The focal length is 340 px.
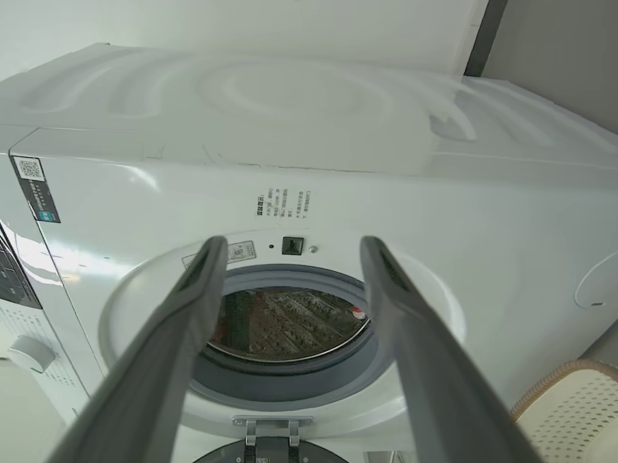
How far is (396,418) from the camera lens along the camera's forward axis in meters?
0.588

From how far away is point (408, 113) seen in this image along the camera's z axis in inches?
18.20

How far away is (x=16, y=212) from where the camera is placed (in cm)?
29.0

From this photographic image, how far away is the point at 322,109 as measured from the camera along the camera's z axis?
1.406ft

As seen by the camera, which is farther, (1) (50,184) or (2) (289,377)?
(2) (289,377)

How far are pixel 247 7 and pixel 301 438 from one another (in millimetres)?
876

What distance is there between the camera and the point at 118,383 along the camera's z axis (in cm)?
6.2

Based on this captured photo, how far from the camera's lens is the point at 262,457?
0.567 meters

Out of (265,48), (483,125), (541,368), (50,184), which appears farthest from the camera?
(265,48)

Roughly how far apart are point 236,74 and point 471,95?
41.2 centimetres

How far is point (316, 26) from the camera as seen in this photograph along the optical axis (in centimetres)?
74.1

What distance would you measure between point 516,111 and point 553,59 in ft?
0.665

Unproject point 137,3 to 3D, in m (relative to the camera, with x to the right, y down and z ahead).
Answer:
(-0.363, -0.483, 0.672)

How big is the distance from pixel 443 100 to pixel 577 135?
18.9 cm

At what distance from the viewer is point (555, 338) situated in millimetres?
481

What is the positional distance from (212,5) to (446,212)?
26.71 inches

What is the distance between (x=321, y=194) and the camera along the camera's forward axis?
0.988 feet

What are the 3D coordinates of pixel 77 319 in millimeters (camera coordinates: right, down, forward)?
(-278, 106, 385)

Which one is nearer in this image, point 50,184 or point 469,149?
point 50,184

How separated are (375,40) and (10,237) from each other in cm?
78.3

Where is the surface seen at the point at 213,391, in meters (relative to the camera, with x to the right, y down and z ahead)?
(-0.156, 0.260, 0.539)

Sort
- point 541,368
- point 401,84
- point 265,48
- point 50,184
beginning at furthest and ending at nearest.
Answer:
point 265,48 → point 401,84 → point 541,368 → point 50,184

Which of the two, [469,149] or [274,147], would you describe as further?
[469,149]
